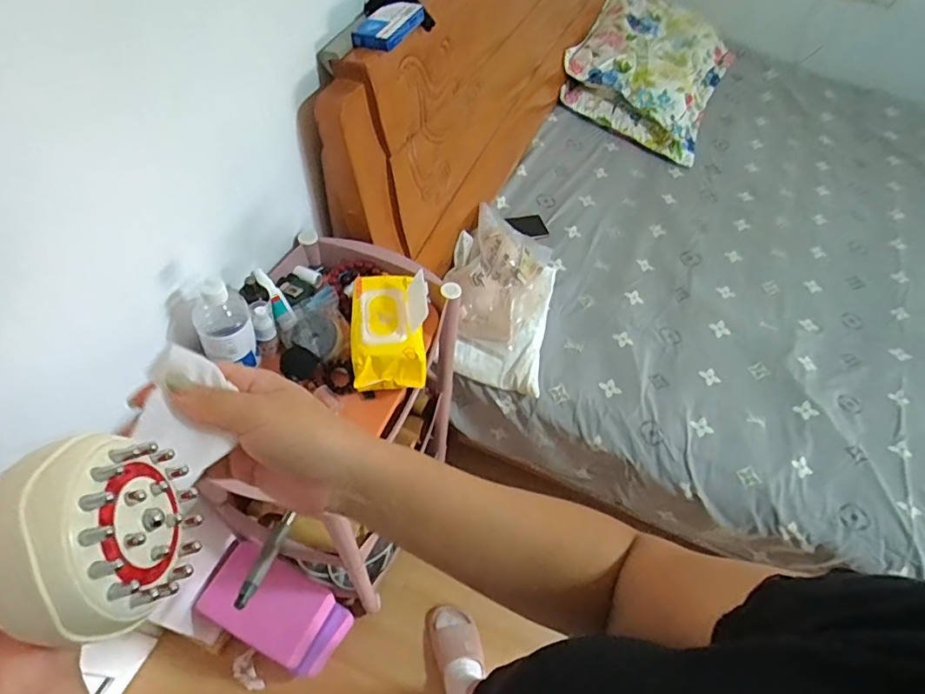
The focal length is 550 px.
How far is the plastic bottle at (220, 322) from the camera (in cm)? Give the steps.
Edges: (211, 279), (232, 362)
Real size: about 11.2 cm
Apparent size = sqrt((232 - 211)^2 + (362 - 279)^2) = 86 px
Depth = focal length * real size / apparent size = 550 * 11.2 / 86 = 71.6 cm
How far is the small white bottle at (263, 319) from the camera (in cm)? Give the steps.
Edges: (258, 301), (268, 341)
Real size: about 5.9 cm
Apparent size = sqrt((268 - 258)^2 + (341 - 301)^2) = 41 px
Depth = focal length * real size / apparent size = 550 * 5.9 / 41 = 79.1 cm
